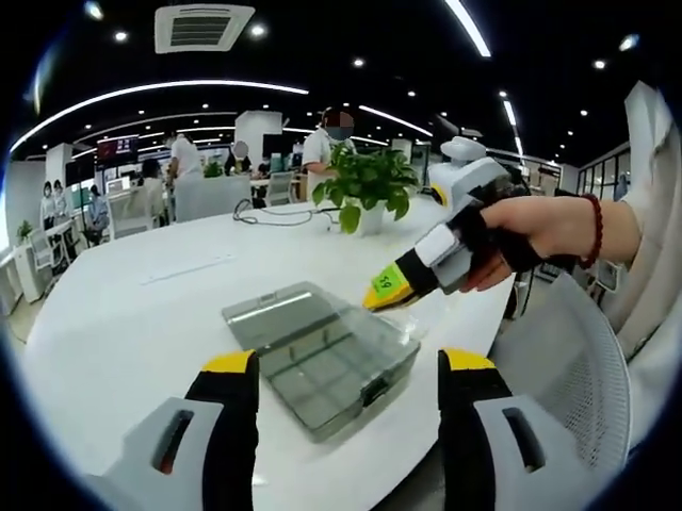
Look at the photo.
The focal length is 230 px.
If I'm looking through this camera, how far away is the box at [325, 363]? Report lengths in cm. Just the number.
26
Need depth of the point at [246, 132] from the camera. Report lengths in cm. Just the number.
458
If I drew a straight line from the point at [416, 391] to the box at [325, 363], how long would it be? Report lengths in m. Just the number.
0.12
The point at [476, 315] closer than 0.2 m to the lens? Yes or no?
no
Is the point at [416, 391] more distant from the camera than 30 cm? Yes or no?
no
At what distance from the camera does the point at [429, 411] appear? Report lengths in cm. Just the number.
19
